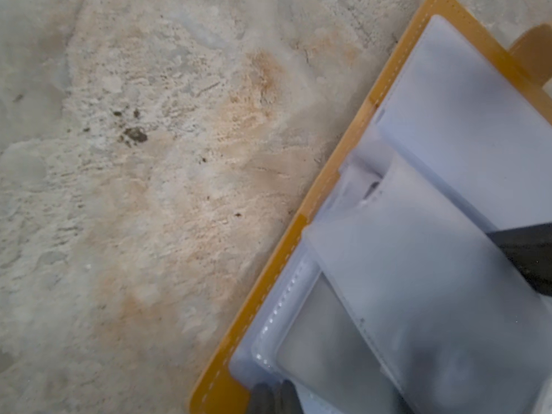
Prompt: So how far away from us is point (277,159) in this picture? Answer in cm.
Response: Looks like 11.6 cm.

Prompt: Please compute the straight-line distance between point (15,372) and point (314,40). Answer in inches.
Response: Roughly 4.8 in.

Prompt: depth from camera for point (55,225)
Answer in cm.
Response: 9.4 cm from the camera.

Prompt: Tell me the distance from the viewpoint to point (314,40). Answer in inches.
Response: Looks like 5.0 in.

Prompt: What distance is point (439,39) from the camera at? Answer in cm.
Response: Around 13.8 cm.

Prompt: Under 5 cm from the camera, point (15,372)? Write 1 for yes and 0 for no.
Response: 0

